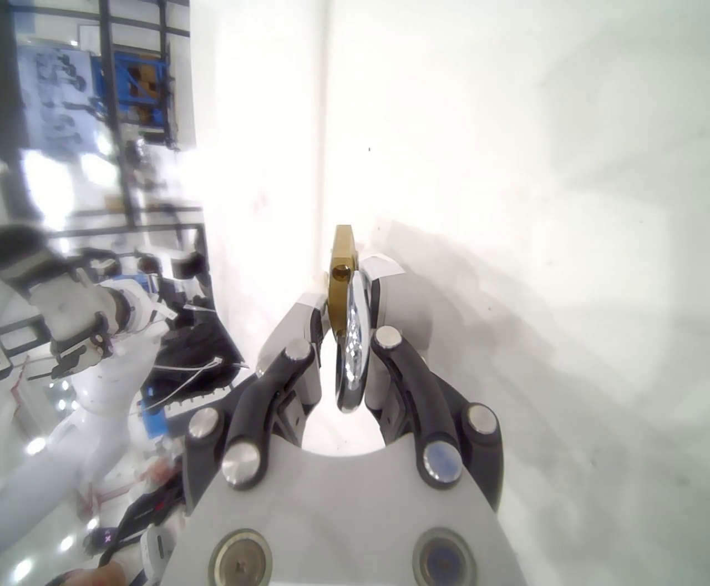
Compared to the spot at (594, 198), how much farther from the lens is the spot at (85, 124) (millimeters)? 2915 mm
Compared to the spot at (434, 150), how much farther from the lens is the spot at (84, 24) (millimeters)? 2498 mm
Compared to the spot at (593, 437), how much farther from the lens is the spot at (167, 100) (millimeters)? 3493 mm
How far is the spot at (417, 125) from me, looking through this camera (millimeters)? 108 mm
